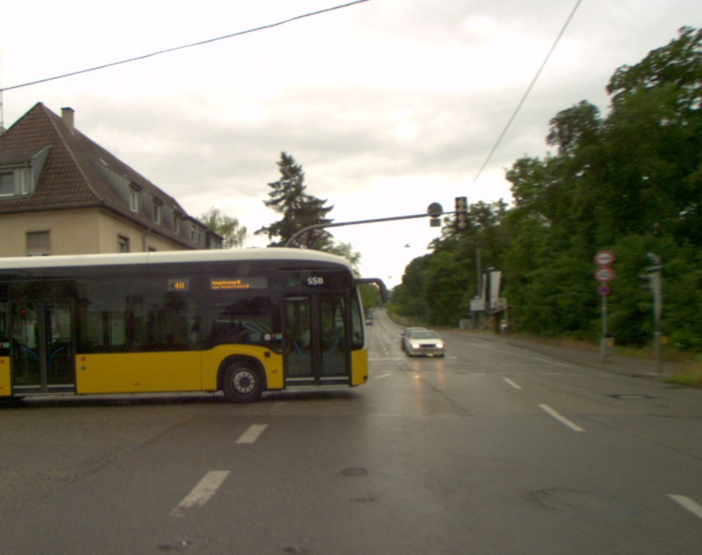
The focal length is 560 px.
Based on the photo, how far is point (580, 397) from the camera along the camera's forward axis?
1263 centimetres

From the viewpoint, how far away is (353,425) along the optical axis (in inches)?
344

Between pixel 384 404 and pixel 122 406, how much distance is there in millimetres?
6070

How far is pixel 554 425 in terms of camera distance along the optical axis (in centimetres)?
881

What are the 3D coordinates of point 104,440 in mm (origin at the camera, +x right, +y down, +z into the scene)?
(-3905, 2528, 8066)

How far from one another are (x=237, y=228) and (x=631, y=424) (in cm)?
4867

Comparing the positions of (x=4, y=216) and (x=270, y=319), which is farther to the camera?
(x=4, y=216)

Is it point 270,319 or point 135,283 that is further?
point 270,319

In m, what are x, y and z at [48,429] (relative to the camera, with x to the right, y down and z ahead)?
(-5.33, 2.63, 8.82)

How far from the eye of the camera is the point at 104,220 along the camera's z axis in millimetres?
24176

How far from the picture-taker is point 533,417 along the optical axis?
31.6ft

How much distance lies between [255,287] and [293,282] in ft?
2.65

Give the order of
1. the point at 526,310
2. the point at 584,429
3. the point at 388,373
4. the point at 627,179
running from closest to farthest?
the point at 584,429, the point at 388,373, the point at 627,179, the point at 526,310

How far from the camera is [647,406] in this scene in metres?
11.4

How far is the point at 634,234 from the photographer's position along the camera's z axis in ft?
125

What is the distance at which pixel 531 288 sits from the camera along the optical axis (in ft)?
160

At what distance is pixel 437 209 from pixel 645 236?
46.7ft

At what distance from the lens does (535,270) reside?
44764 mm

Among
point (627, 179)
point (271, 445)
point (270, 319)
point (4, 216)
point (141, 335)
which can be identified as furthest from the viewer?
point (627, 179)

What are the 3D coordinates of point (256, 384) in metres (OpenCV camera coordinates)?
(-2.17, 2.37, 12.20)

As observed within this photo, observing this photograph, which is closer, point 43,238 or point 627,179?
point 43,238

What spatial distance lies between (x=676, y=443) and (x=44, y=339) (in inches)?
431

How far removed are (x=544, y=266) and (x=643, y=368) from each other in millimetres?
30543
